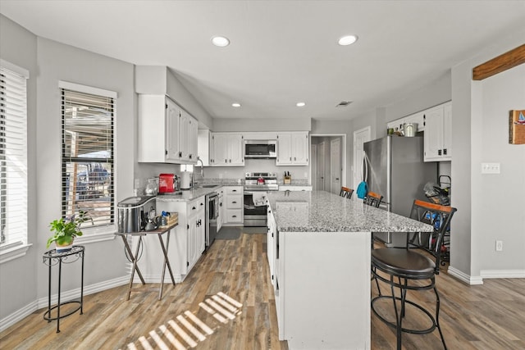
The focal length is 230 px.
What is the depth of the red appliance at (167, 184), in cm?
310.2
